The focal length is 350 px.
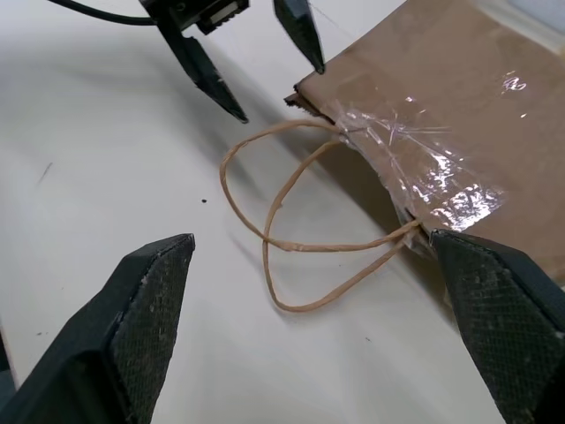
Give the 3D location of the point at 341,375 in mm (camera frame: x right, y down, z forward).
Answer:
(31, 82, 173)

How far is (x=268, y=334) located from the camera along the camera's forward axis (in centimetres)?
17.8

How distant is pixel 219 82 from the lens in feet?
0.684

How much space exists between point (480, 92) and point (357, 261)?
5.01 inches

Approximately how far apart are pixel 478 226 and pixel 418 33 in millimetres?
140

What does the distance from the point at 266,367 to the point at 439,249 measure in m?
0.107

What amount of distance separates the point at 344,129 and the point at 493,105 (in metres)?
0.089

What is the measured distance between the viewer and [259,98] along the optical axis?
0.286 metres

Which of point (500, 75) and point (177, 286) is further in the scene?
point (500, 75)

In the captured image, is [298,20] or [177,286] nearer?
[177,286]

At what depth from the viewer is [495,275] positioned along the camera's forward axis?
7.2 centimetres

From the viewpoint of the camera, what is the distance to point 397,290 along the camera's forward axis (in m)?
0.206

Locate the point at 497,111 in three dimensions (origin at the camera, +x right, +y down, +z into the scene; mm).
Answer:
(130, -59, 204)

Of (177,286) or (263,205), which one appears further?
(263,205)

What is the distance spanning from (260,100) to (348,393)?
0.219m

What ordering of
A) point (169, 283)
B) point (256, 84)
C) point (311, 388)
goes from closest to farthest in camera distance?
point (169, 283) → point (311, 388) → point (256, 84)

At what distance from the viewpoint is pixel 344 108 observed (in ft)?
0.719

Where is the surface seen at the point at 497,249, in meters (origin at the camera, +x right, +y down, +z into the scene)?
(0.049, 0.008, 0.078)

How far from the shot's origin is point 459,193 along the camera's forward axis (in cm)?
18.8

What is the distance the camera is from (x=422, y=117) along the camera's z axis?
210 millimetres

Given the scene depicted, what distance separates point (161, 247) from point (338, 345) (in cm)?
13.0

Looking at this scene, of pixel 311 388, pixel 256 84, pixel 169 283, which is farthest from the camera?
pixel 256 84

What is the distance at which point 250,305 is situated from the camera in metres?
0.185
